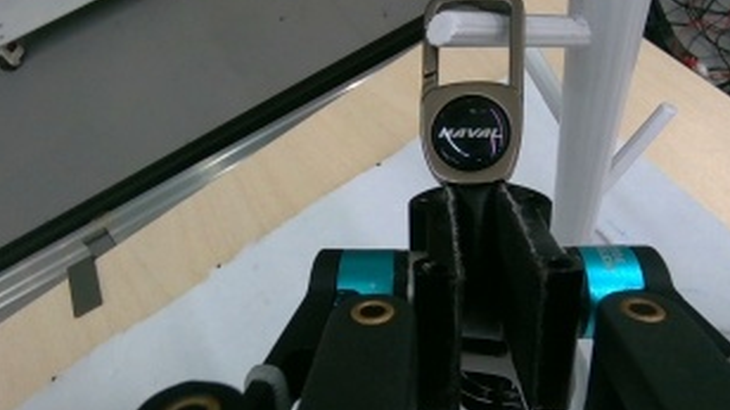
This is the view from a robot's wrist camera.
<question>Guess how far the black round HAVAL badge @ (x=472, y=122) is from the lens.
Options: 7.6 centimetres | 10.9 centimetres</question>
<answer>10.9 centimetres</answer>
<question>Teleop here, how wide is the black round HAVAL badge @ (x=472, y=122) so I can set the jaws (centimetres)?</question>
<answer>1.6 centimetres</answer>
